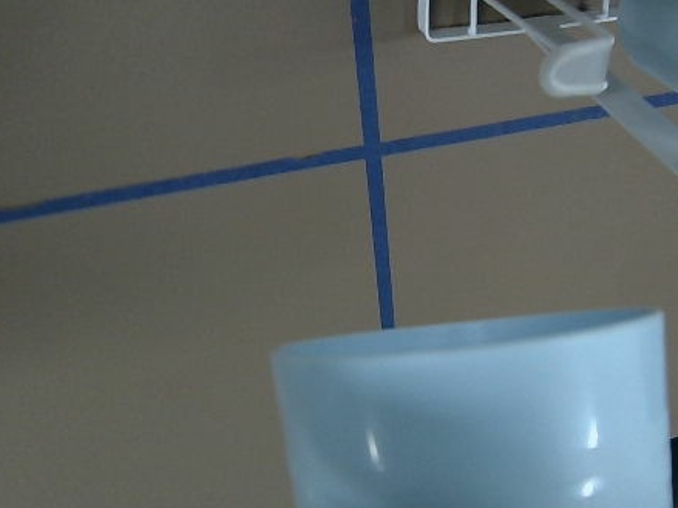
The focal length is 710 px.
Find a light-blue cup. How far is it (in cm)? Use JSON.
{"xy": [490, 454], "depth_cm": 9.6}
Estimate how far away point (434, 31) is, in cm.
38.5
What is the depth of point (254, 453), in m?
0.549
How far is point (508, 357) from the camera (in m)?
0.096
